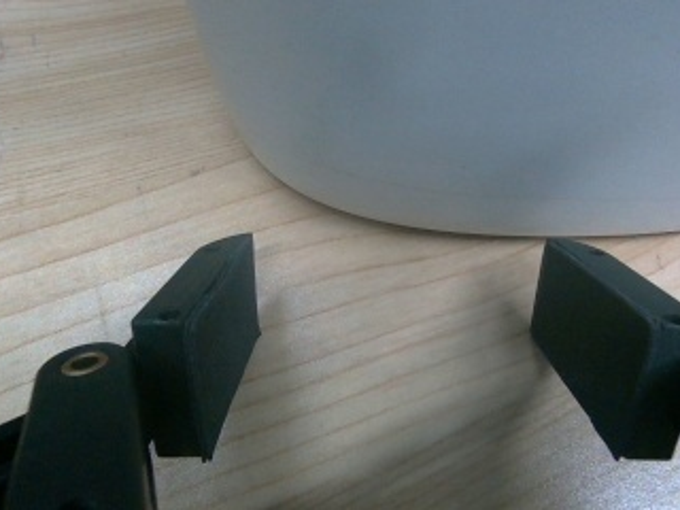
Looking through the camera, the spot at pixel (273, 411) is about 4 inches away.
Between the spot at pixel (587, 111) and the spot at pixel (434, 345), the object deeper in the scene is the spot at pixel (434, 345).
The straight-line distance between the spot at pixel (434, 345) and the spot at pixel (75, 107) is 6 inches.
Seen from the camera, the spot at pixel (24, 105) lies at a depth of 6 inches.
